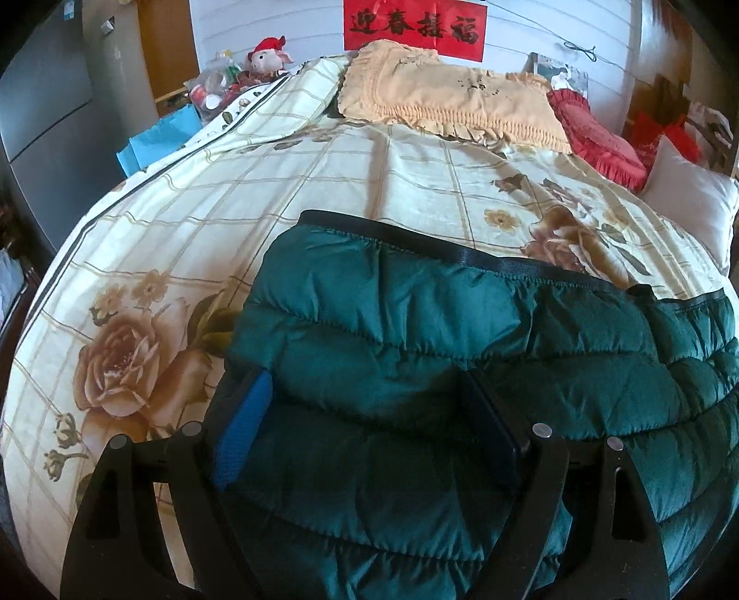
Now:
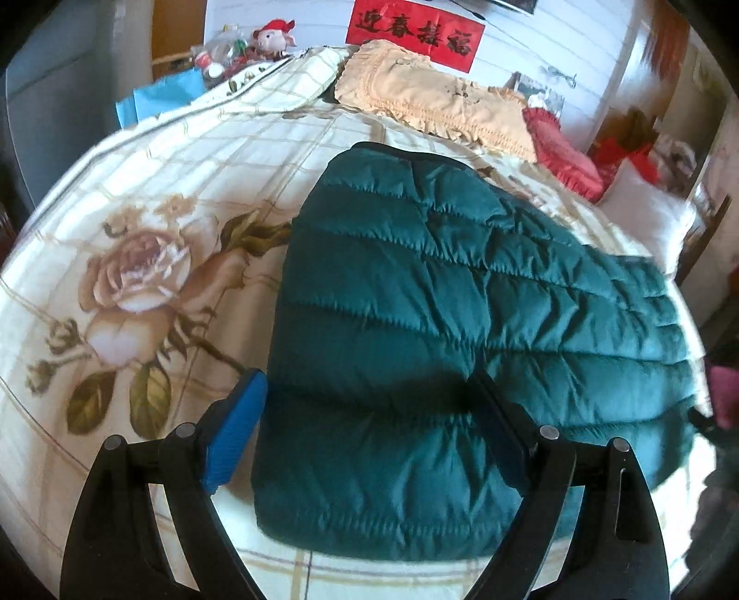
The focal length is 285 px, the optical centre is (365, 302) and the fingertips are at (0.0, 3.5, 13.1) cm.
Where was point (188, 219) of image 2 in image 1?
[160, 305]
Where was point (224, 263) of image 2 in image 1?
[186, 369]
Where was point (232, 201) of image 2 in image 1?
[203, 277]
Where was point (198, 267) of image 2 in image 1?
[165, 369]
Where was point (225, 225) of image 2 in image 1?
[193, 312]
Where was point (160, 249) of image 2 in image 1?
[135, 343]
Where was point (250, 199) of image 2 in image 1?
[221, 272]
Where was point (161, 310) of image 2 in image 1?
[136, 418]
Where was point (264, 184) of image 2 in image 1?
[239, 247]
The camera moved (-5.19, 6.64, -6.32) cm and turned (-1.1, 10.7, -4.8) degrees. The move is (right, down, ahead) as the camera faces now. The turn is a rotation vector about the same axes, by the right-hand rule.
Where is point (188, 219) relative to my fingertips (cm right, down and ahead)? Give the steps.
In image 1: (160, 305)
Lens distortion: too large to triangulate
Depth by eye ≈ 24.6 cm
Right of the camera ≈ -18.4 cm
Down from the camera ≈ -8.6 cm
Offset = (right, down, depth) − fingertips = (-18.4, -8.6, 24.6) − (0.0, 3.5, 13.1) = (-18.4, -12.1, 11.5) cm
Between the fingers? no
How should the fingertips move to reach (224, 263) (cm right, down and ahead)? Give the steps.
In image 1: (186, 369)
Lens distortion: too large to triangulate
Depth by eye ≈ 21.9 cm
Right of the camera ≈ -12.0 cm
Down from the camera ≈ -3.3 cm
Offset = (right, down, depth) − fingertips = (-12.0, -3.3, 21.9) − (0.0, 3.5, 13.1) = (-12.0, -6.8, 8.8) cm
Between the fingers? no
